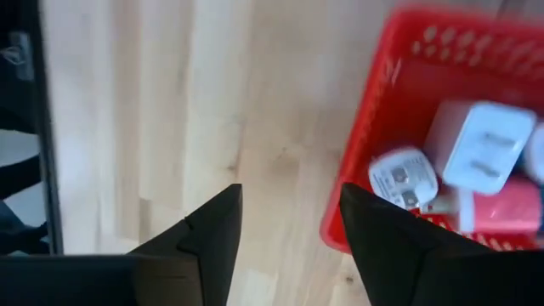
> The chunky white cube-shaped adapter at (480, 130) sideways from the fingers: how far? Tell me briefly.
Close to 0.077 m to the right.
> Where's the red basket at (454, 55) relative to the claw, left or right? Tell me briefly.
My answer: right.
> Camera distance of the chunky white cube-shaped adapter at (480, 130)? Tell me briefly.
About 0.115 m.
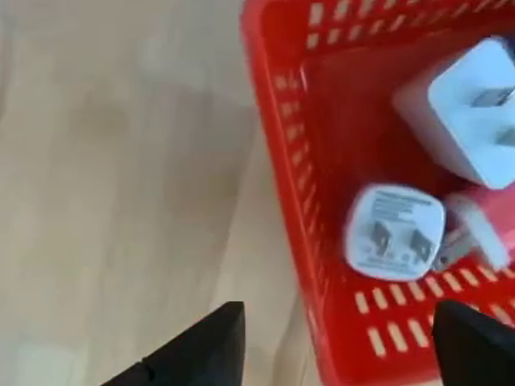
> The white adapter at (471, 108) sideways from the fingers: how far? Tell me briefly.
Close to 0.037 m to the right.
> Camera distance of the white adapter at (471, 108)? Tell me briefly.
About 0.134 m.
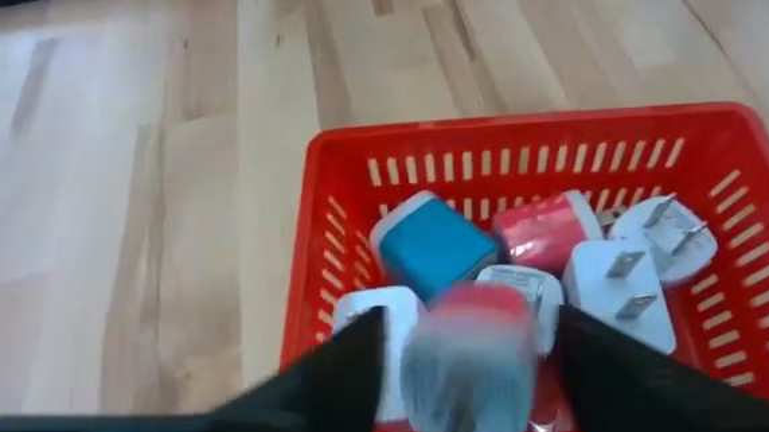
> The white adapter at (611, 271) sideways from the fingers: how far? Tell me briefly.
Close to 0.042 m to the right.
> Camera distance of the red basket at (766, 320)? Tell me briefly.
About 0.133 m.
